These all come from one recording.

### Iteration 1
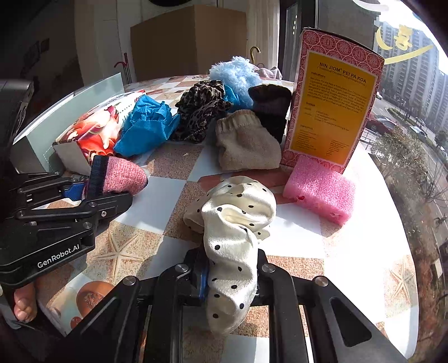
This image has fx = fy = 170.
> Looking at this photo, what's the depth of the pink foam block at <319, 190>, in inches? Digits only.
5.5
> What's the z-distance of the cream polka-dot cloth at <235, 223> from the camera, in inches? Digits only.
3.7
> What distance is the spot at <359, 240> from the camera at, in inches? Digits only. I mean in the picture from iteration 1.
4.8

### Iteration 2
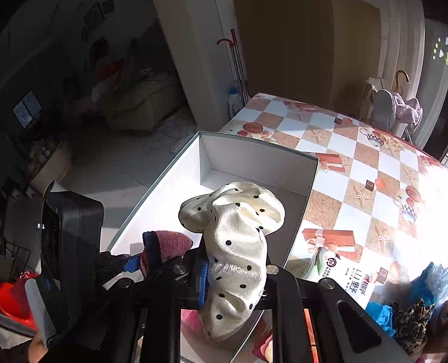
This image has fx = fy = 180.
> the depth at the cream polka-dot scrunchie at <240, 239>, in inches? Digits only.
3.3
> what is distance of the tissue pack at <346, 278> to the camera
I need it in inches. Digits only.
6.0
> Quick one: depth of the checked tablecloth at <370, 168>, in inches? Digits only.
12.0
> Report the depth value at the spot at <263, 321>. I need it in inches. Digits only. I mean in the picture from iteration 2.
7.7
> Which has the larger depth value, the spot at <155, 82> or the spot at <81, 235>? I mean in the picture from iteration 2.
spot at <155, 82>

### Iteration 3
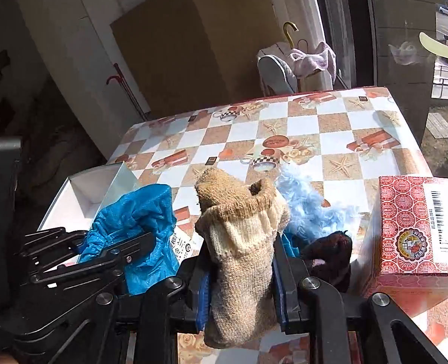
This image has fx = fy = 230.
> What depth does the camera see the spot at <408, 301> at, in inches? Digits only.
4.5
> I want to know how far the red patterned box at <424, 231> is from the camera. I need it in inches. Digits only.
3.9

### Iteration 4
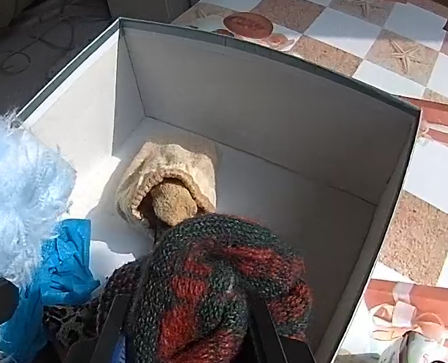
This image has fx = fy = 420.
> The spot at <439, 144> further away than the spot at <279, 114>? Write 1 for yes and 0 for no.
1
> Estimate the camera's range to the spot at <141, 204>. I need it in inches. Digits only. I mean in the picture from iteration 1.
6.1
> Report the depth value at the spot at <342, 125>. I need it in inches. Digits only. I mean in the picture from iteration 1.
5.1
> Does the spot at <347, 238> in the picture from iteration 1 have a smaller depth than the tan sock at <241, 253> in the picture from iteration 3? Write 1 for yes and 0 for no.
0
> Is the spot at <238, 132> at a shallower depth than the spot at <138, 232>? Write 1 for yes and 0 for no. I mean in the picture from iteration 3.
0
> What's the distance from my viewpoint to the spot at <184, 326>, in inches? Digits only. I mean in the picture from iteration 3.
2.6
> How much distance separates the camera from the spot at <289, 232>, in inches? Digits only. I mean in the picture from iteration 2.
10.6
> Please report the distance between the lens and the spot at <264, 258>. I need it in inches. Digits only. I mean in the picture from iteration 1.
3.5
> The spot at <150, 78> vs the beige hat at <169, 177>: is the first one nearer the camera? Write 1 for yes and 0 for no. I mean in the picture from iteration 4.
0
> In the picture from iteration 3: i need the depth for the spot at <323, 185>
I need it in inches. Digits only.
13.2
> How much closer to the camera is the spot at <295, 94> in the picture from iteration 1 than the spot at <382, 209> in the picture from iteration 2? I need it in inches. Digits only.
4.5
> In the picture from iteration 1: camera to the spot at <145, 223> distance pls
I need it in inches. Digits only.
5.5
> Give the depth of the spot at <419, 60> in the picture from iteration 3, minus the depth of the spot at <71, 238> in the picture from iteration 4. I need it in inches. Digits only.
14.1
